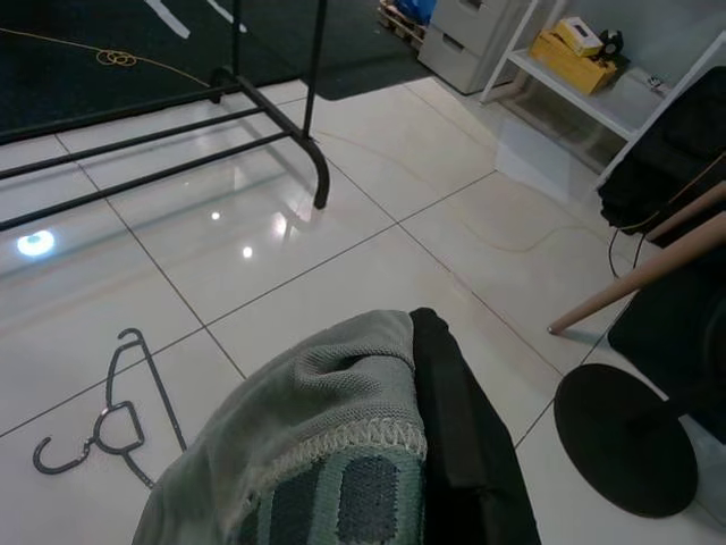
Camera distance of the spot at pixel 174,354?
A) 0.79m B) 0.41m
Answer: A
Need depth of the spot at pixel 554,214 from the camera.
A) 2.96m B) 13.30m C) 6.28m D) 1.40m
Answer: D
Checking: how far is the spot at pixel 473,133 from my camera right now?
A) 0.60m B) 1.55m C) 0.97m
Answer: B
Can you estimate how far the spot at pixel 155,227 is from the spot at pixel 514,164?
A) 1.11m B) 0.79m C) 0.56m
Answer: A
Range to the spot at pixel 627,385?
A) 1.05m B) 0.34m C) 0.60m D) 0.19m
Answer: A
